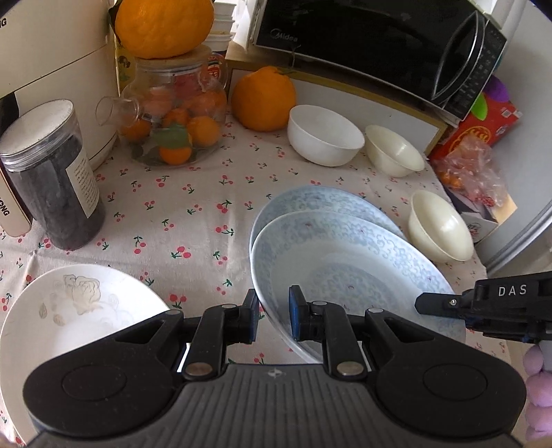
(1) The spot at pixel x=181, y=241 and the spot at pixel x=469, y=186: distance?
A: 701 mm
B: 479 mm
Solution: A
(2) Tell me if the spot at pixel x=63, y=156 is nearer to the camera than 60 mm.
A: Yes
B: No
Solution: B
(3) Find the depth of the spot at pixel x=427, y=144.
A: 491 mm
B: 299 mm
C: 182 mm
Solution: A
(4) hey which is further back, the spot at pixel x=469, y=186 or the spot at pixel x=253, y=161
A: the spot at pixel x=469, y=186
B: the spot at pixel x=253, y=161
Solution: A
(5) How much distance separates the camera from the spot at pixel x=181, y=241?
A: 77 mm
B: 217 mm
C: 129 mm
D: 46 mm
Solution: B
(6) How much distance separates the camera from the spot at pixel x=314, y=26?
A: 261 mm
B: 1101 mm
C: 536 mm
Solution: A
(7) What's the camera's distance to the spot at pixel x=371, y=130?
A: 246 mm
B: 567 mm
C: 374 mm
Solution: C
